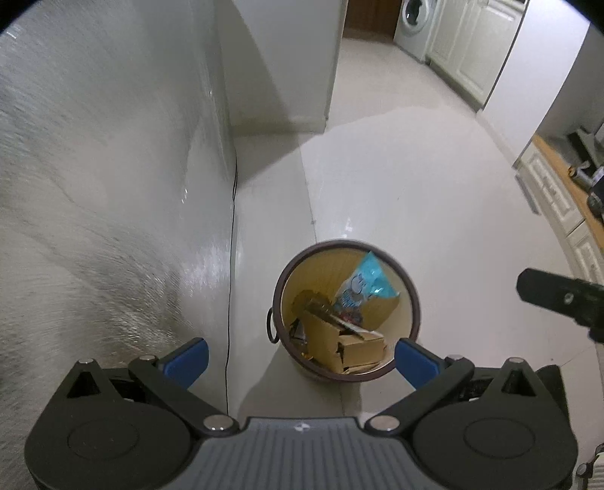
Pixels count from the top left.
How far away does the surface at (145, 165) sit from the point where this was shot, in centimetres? 24.3 cm.
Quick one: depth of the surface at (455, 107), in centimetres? 134.3 cm.
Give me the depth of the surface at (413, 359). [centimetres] 11.8 cm.
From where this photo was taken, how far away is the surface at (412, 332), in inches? 17.0 in.
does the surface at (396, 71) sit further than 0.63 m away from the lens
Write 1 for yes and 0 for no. 1
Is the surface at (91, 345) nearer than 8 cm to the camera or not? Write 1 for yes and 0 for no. 0
